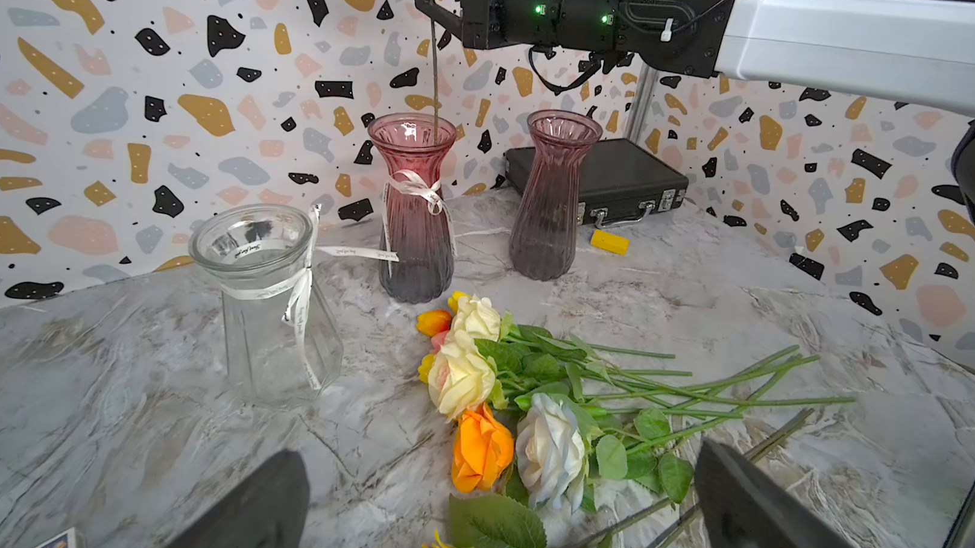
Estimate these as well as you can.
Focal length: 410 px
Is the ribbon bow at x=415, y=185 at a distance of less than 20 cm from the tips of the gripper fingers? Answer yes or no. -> No
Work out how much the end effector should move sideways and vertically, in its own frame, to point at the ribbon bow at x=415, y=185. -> Left by 9.5 cm and down by 6.6 cm
